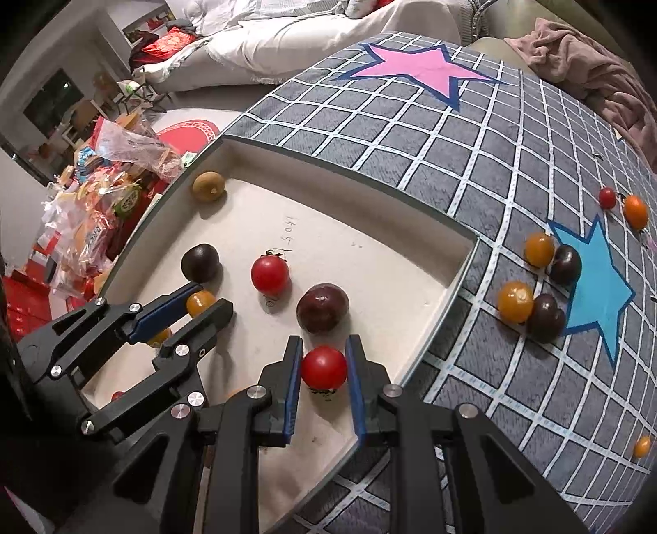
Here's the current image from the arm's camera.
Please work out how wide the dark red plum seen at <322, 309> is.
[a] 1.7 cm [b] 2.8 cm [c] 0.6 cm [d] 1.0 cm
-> [b] 2.8 cm
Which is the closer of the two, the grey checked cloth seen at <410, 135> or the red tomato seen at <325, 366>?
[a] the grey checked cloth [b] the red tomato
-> [b] the red tomato
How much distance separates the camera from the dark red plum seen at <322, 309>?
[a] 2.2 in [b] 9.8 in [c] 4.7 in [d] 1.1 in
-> [c] 4.7 in
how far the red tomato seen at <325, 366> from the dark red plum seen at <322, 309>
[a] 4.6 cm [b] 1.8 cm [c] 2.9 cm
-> [c] 2.9 cm
